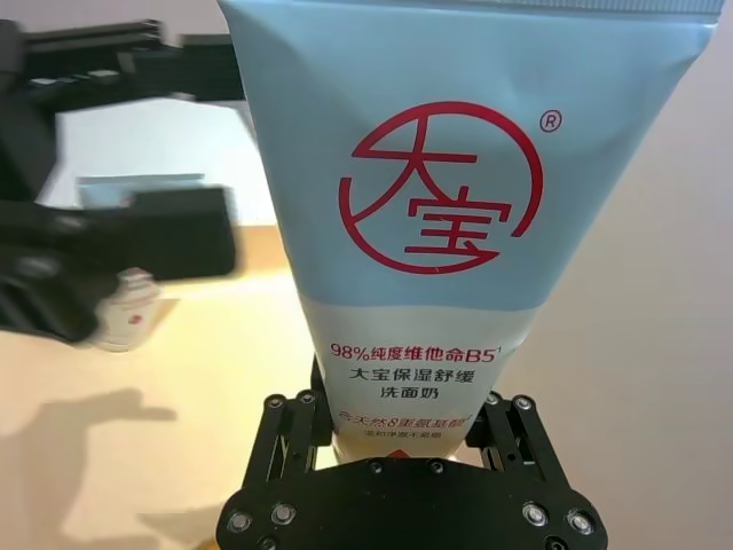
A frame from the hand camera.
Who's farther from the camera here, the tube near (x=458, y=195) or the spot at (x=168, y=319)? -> spot at (x=168, y=319)
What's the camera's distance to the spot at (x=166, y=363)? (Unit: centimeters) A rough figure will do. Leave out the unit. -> 39
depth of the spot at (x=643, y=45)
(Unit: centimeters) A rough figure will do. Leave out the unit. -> 7
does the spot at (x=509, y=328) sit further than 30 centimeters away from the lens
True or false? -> False.
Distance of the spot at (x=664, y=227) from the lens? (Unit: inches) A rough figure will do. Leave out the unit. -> 11
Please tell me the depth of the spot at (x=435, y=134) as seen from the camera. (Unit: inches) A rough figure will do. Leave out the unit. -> 3
